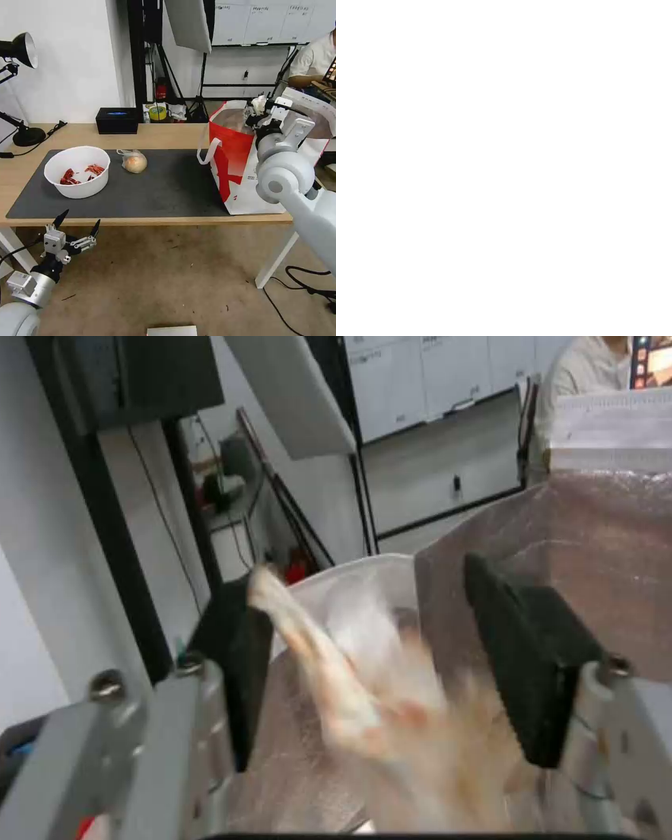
camera-to-spot at pixel 418,426 distance	2.52 m
camera-nearest of the spot at pixel 528,417 and the spot at pixel 350,500	The spot at pixel 528,417
the spot at pixel 21,707 distance to camera	0.66 m
the spot at pixel 595,595 camera range	0.23 m
distant one of the spot at pixel 401,396, the spot at pixel 284,442	The spot at pixel 401,396
